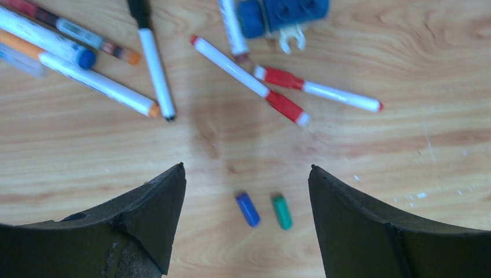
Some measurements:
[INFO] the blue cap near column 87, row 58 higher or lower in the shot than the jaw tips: Higher
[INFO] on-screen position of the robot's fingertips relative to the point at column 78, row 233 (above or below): Above
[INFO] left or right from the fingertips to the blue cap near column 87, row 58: Left
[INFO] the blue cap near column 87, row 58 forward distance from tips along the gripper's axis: 0.085 metres
